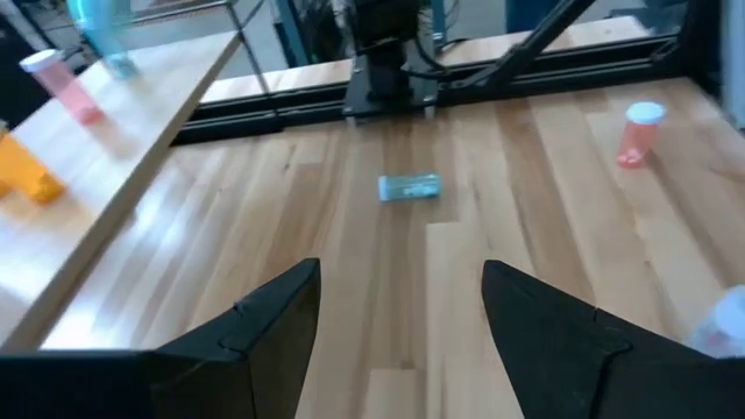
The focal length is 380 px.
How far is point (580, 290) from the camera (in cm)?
30.1
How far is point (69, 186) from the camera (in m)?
0.28
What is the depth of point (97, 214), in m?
0.25
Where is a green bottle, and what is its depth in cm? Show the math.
Position in the image: (409, 185)
Edge pixels: (378, 189), (440, 186)
Span in the image = √((440 − 378)² + (189 − 186)²) = 62 px
Physical span ≈ 6.5 cm
Distance = focal length × physical span / span in the image = 380 × 6.5 / 62 = 39.8 cm
